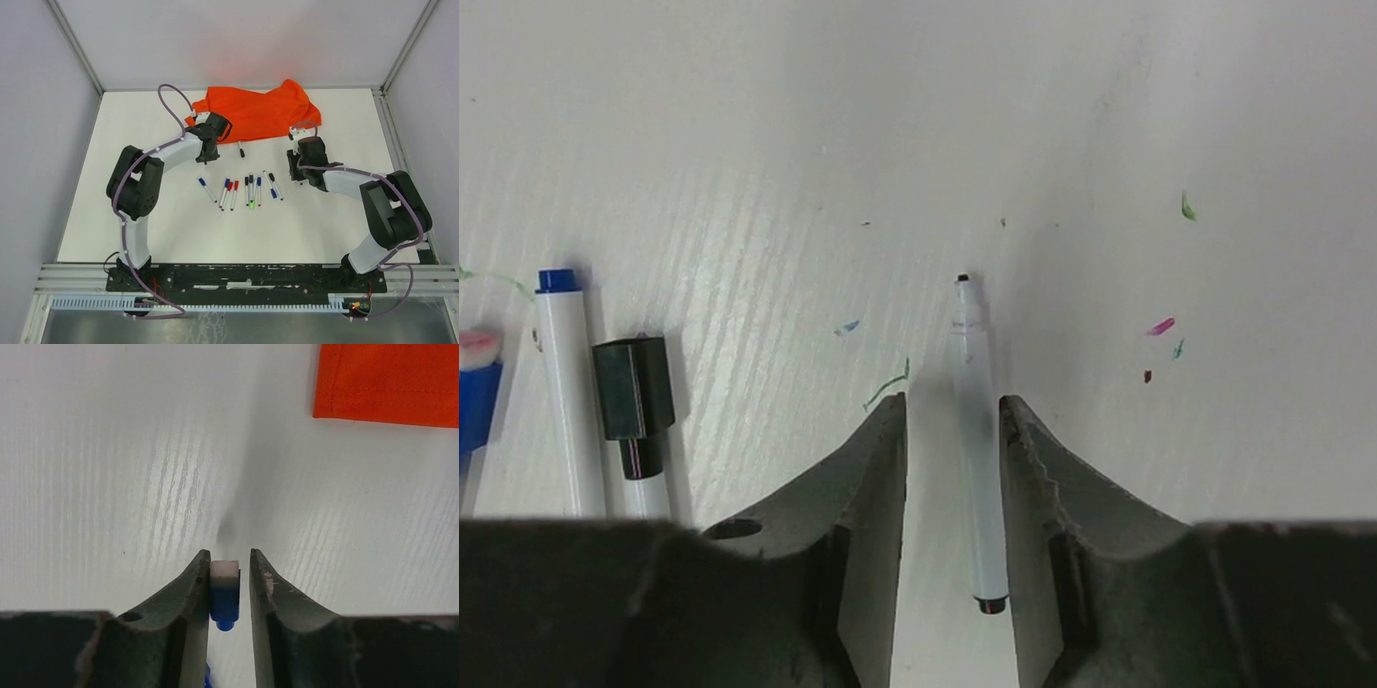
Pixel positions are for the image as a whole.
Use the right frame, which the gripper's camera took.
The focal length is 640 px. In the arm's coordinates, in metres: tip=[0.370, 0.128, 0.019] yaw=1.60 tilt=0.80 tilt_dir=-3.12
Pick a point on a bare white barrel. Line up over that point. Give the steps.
Bare white barrel: at (977, 469)
Where the gripper would land: (951, 400)
Gap right in the image ≈ 0.006 m
Gap up in the image ≈ -0.017 m
Image right, in the arm's axes = (cos(yaw), sin(yaw)) = (cos(1.60), sin(1.60)) = (-0.029, 1.000)
Image up, in the arm's axes = (-sin(yaw), cos(yaw)) = (-1.000, -0.029)
Move = gap right · image right + gap up · image up = 0.006 · (-0.029, 1.000) + (-0.017) · (-1.000, -0.029) = (0.017, 0.006) m
Target = tip + move = (0.370, 0.128) + (0.017, 0.006) = (0.387, 0.134) m
Distance to move = √(0.017² + 0.006²) = 0.018 m
Lined up before moving (within 0.02 m)? 0.018 < 0.02, so yes
